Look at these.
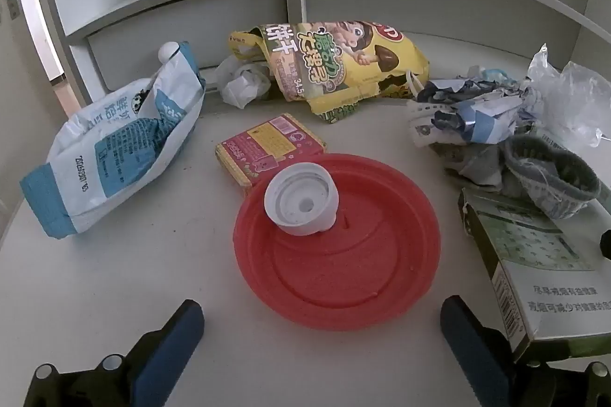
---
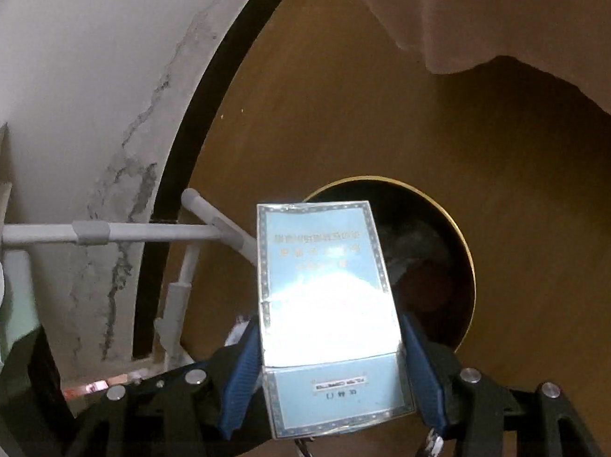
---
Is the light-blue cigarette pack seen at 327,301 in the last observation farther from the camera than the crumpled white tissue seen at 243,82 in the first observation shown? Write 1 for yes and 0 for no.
0
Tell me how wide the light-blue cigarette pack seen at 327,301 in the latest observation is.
5.7 centimeters
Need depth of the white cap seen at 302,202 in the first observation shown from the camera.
12.6 centimeters
